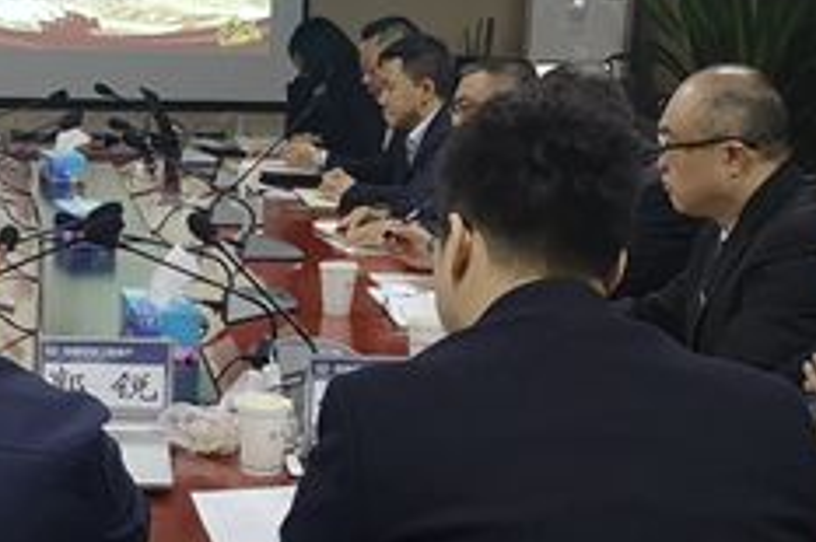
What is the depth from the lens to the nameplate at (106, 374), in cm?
237.4
